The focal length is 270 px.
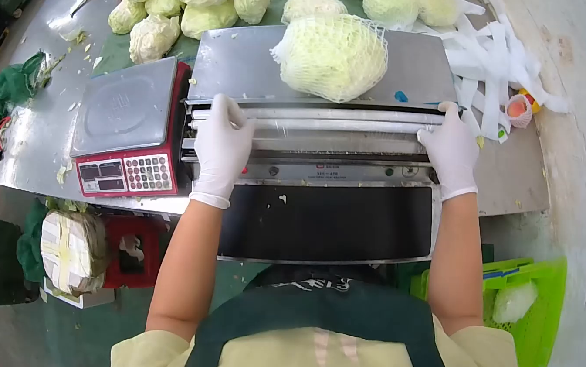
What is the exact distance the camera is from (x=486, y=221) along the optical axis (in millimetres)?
823

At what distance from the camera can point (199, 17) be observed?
1.905 ft

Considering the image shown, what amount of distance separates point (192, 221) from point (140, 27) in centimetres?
62.4

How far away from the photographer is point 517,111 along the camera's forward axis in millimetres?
536

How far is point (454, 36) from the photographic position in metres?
0.572

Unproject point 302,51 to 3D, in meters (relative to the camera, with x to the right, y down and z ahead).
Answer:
(0.014, -0.179, 0.334)

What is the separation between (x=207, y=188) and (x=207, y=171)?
22 millimetres

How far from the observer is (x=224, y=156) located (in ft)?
1.077

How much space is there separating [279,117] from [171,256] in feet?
0.858

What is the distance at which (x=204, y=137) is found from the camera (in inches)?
13.26

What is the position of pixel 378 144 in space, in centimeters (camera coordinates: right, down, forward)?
(13.4, -5.9, 40.1)

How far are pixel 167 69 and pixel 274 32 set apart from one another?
0.264 meters

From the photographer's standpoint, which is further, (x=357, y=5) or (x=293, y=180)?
(x=357, y=5)

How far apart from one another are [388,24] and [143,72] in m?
0.637

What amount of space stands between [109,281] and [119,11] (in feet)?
3.354

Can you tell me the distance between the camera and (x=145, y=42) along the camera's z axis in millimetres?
577

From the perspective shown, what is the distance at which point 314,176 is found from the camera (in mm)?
453

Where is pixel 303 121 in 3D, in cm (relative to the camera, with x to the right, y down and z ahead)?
(1.7, -9.7, 41.5)

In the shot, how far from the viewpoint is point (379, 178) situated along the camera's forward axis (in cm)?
45.1
